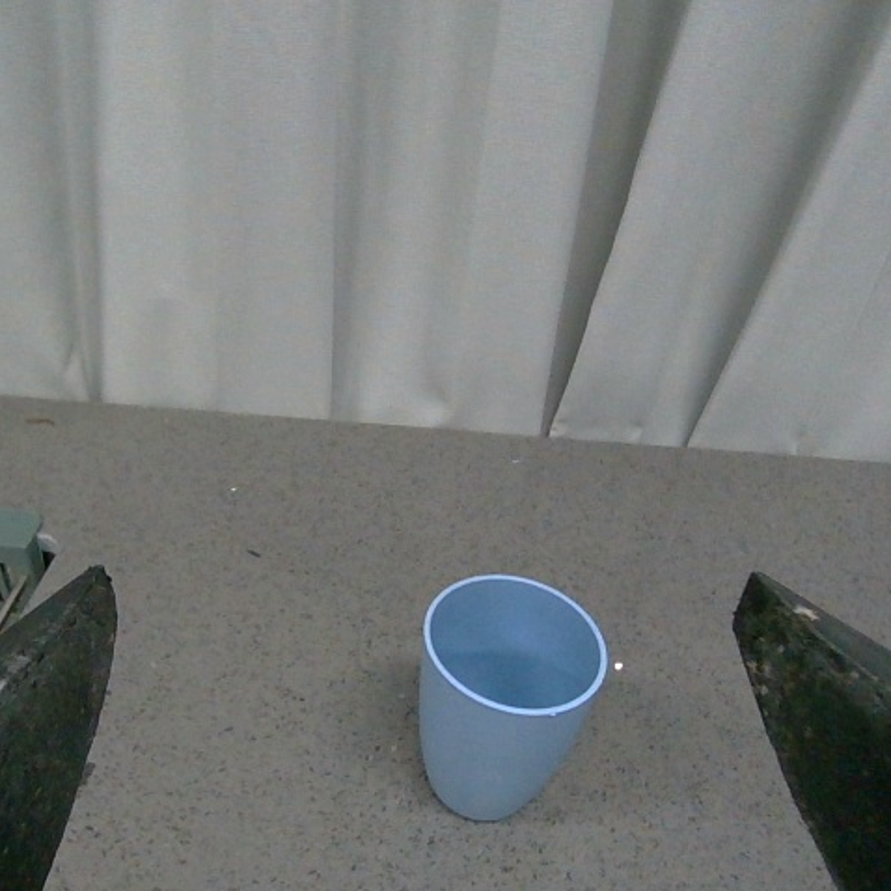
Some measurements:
### I'm curious how long the blue cup at [515, 660] is. Answer in cm.
11.3

### Across, is the blue cup at [515, 660] bigger than 10 cm? Write 1 for yes and 0 for no.
0

### i need the depth for the blue cup at [515, 660]
Answer in cm.
37.5

